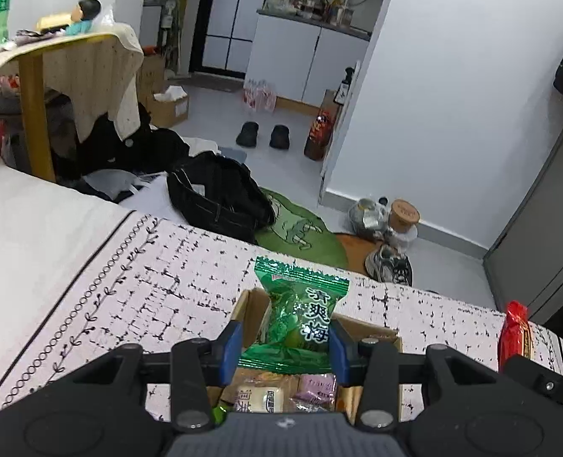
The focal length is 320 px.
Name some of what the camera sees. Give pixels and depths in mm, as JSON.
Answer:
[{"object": "open cardboard box", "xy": [253, 312], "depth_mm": 291}, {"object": "green plum candy", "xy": [300, 317], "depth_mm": 143}, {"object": "patterned bedspread", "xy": [141, 274], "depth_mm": 377}]

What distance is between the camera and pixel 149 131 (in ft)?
4.224

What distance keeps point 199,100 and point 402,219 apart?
1.751m

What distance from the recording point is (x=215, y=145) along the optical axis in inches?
63.48

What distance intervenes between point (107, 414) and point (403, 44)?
1266 mm

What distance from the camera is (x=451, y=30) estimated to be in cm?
87.0

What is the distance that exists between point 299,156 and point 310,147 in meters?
0.088

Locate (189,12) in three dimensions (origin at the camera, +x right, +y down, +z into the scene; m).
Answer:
(-0.862, -2.054, 2.349)

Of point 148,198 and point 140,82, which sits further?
point 140,82

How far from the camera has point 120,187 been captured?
1.058m

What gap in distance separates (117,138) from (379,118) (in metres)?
1.077

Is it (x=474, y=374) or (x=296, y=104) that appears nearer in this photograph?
(x=474, y=374)

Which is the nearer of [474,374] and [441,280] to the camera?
[474,374]

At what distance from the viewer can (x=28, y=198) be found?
427 mm

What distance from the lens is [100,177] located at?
1.103 meters

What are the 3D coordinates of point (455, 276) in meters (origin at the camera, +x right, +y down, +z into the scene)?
(0.798, 0.208, 1.269)

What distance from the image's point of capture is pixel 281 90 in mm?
2302

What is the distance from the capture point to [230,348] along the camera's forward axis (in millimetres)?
108
